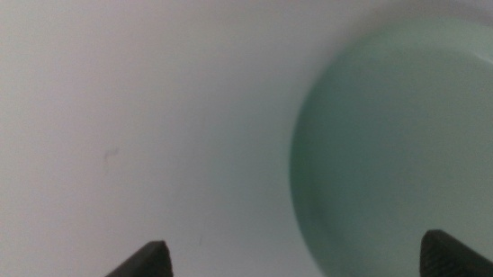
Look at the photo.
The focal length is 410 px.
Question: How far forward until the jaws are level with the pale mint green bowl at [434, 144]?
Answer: That'd be 14.3 centimeters.

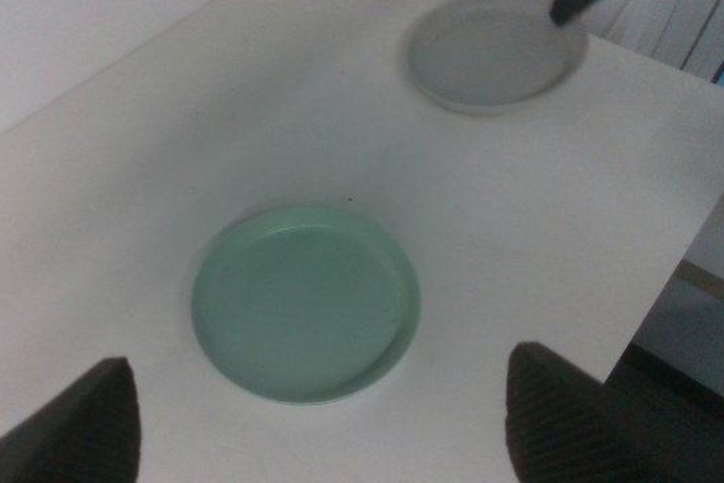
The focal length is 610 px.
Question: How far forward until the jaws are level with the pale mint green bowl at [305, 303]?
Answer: That'd be 36.3 centimeters.

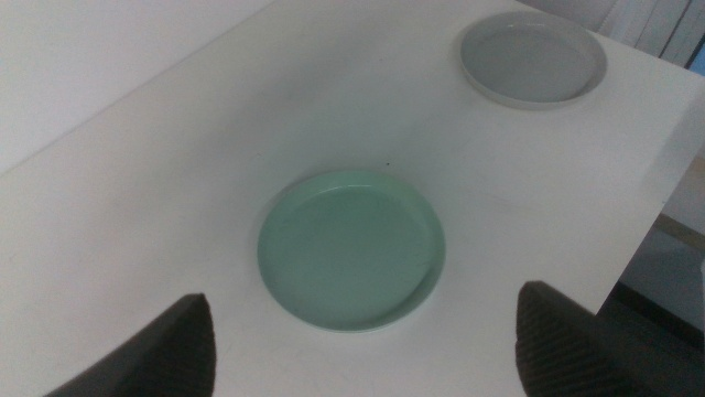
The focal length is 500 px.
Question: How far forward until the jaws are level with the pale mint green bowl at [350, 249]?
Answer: That'd be 36.3 centimeters.

